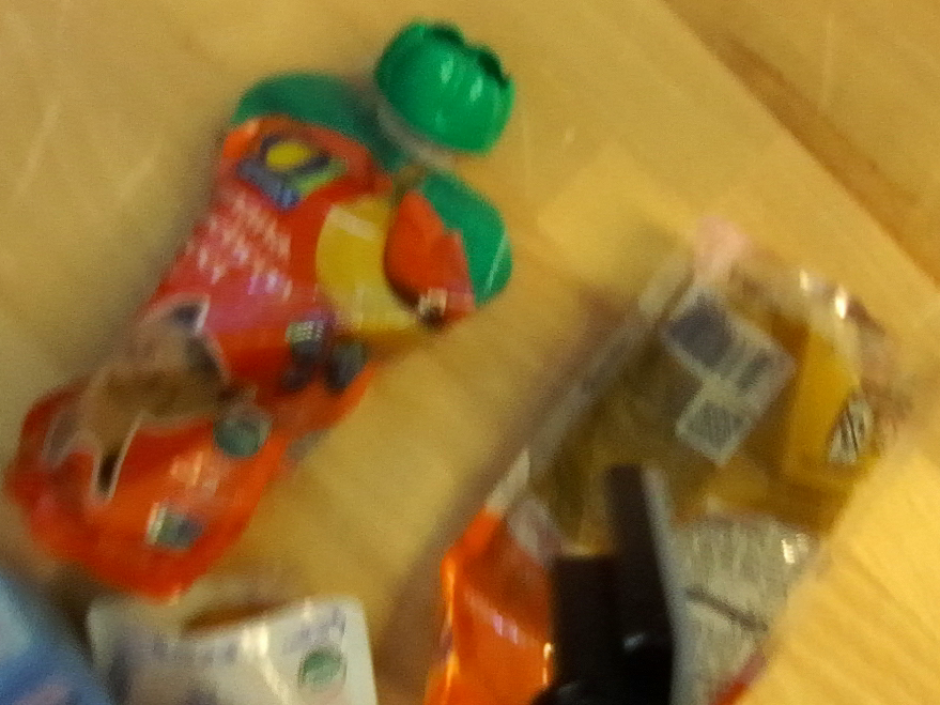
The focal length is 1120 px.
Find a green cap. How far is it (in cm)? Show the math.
Pixel: (443, 78)
Edges: (387, 47), (504, 126)
Apparent size = sqrt((504 - 387)^2 + (126 - 47)^2) = 141 px
True size ≈ 3.0 cm
Depth = focal length * true size / apparent size = 1120 * 3.0 / 141 = 23.8 cm
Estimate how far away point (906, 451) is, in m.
0.26
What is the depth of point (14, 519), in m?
0.30
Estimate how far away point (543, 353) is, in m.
0.27
